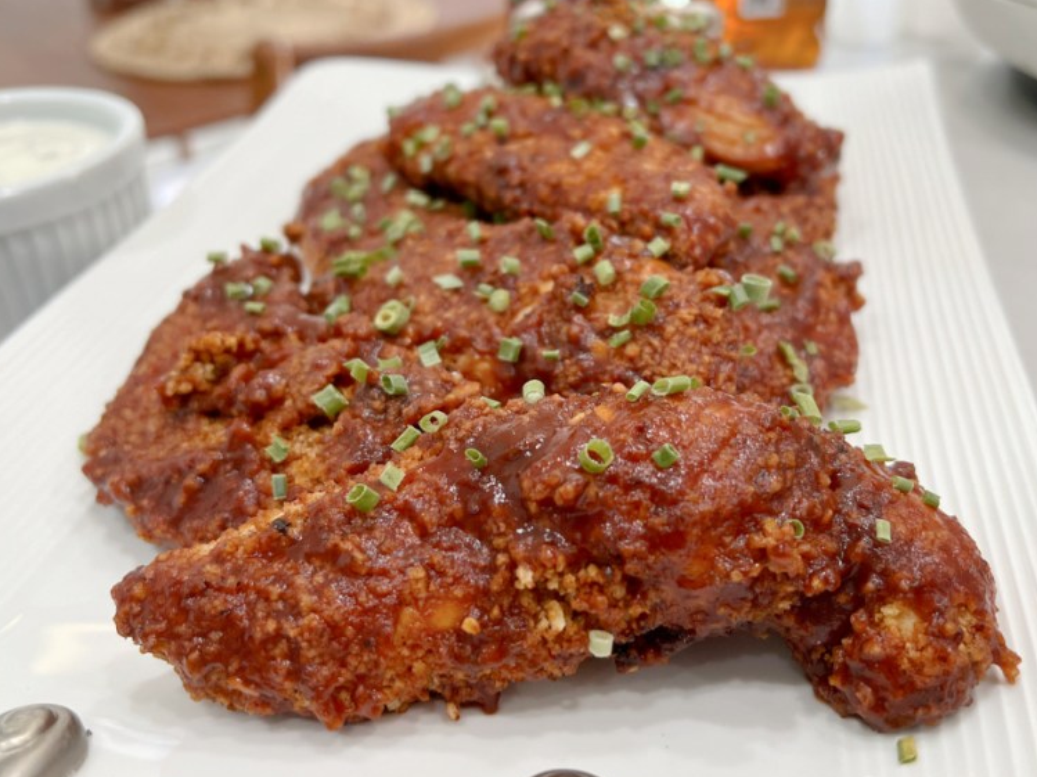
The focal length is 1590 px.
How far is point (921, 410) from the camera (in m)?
0.948
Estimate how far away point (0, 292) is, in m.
1.059
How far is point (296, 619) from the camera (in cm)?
80.3
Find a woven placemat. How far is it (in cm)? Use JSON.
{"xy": [254, 22], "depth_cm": 167.9}
